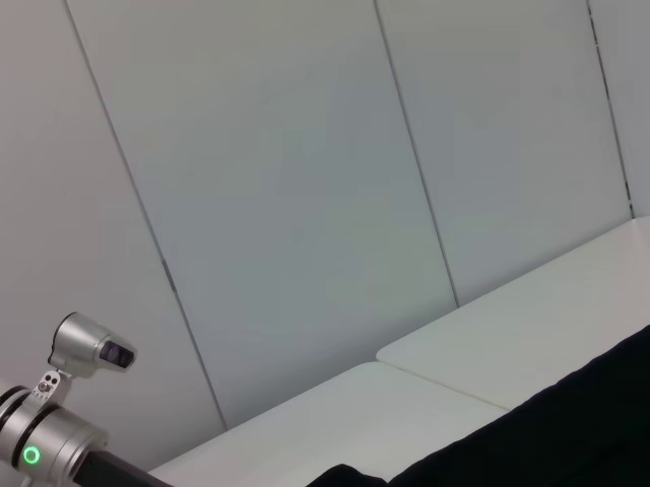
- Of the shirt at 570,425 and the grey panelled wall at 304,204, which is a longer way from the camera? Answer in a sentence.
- Of the shirt at 570,425 and the grey panelled wall at 304,204, the one sitting further away is the grey panelled wall.
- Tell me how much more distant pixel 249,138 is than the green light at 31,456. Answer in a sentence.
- Measured from the camera, pixel 249,138 sits behind the green light at 31,456 by 36.3 cm.
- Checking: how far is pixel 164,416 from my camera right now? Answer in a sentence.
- The estimated depth of pixel 164,416 from the camera is 81.4 cm.
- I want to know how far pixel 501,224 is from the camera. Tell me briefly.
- Pixel 501,224 appears at a camera distance of 98.6 cm.
